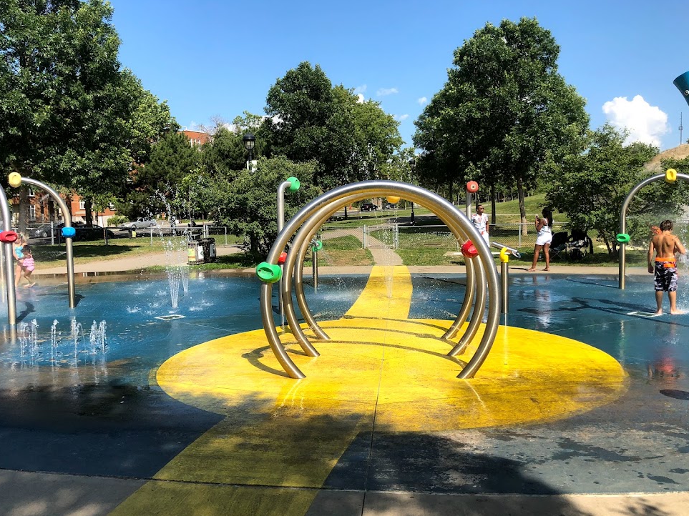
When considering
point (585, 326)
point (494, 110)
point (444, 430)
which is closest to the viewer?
point (444, 430)

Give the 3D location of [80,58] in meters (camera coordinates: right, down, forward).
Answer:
(-10.05, -7.59, 22.09)

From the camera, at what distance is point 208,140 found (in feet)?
198

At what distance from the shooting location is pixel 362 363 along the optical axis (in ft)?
22.2

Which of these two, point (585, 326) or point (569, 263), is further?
point (569, 263)

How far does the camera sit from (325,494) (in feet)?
11.6

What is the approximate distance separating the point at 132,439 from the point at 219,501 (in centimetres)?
140

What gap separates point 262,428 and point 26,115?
1983cm

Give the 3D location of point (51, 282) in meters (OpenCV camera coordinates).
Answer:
(-7.88, 0.66, 15.55)

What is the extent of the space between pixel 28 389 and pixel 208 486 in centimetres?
333

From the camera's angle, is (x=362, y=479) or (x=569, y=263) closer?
(x=362, y=479)

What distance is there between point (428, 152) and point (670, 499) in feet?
127

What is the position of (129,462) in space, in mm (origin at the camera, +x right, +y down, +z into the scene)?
(-1517, 1439, 4068)

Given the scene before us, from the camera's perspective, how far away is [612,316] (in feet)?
31.4

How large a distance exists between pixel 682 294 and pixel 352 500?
1082 cm

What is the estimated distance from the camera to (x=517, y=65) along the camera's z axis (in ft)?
94.7

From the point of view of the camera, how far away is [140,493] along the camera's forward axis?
357cm

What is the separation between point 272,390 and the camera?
5812 millimetres

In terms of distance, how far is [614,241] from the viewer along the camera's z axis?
18993 mm

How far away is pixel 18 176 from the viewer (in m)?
10.8

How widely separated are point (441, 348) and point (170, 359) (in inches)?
135

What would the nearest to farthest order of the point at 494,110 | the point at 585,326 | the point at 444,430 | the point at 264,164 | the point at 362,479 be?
the point at 362,479 → the point at 444,430 → the point at 585,326 → the point at 264,164 → the point at 494,110

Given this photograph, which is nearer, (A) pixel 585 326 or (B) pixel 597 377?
(B) pixel 597 377
